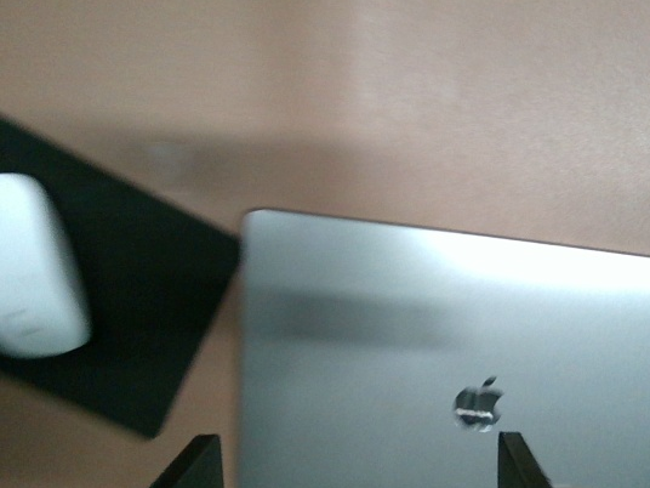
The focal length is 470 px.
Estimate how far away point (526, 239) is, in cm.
28.0
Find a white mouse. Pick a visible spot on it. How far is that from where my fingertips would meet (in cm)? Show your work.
Where the fingertips would meet: at (362, 442), depth ≈ 16.4 cm
White mouse: at (36, 272), depth ≈ 27.0 cm
Forward = object depth - fingertip depth = 27.0 - 16.4 = 10.6 cm
Right of the fingertips ≈ -19.6 cm
Down from the fingertips ≈ -5.8 cm
Total distance = sqrt(forward^2 + right^2 + down^2) = sqrt(10.6^2 + (-19.6)^2 + (-5.8)^2) = 23.0 cm
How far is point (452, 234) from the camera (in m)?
0.28
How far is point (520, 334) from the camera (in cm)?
29.0
